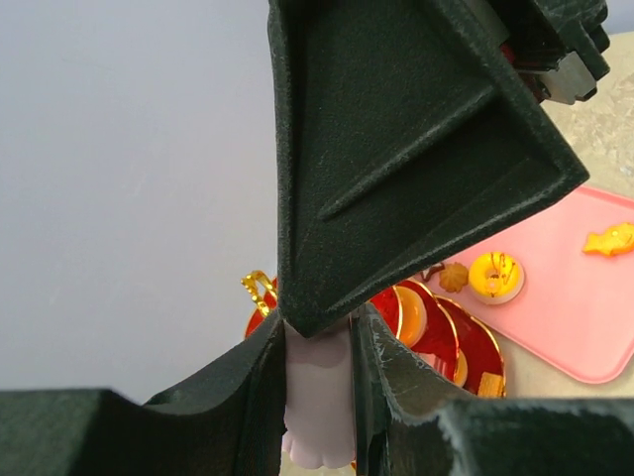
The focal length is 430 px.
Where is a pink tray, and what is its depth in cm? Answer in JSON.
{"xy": [581, 312], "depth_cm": 48.6}
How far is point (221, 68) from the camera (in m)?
0.682
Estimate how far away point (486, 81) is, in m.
0.081
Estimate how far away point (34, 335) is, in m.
0.532
